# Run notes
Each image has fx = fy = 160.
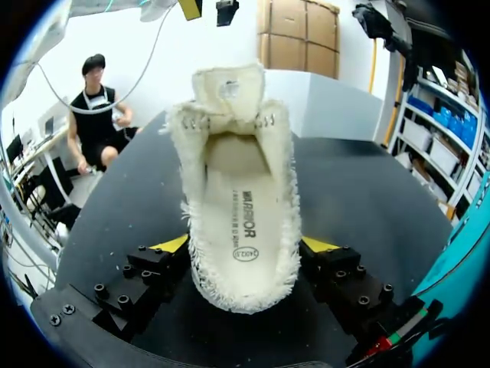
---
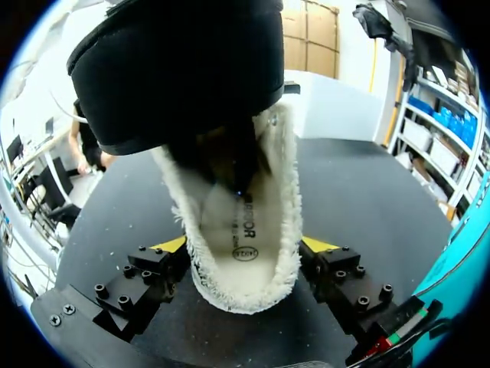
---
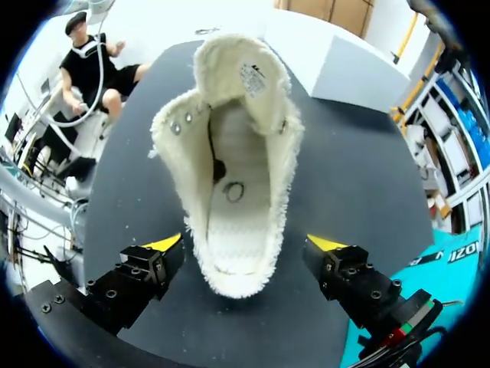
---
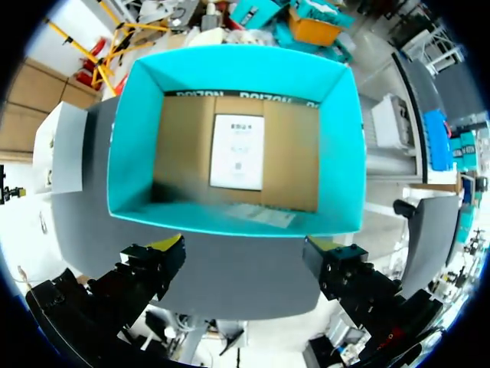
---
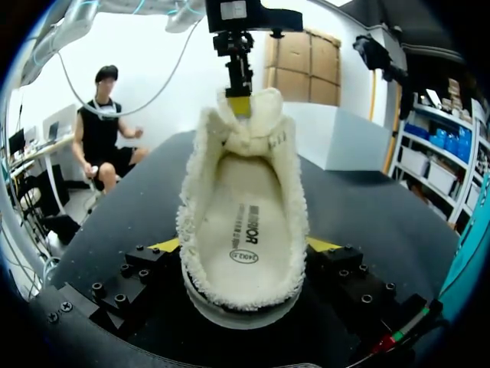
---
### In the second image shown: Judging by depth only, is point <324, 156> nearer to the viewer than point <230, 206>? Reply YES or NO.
NO

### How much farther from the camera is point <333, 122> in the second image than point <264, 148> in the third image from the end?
12.2 cm

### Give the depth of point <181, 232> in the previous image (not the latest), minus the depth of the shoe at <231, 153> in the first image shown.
18.1 cm

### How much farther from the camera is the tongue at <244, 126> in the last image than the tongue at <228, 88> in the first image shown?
3.6 cm

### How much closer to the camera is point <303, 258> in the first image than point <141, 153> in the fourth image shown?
19.6 cm

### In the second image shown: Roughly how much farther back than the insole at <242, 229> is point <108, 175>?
8.4 cm

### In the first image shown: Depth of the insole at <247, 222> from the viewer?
12.3 cm

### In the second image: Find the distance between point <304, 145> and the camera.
29.4 cm

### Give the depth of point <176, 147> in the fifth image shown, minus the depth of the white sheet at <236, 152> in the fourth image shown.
5.6 cm

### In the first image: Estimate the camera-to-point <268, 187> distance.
15.2 cm

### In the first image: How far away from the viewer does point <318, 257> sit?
7.2 cm

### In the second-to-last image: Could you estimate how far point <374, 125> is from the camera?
34.2 cm

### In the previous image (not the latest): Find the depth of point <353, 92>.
19.6 cm

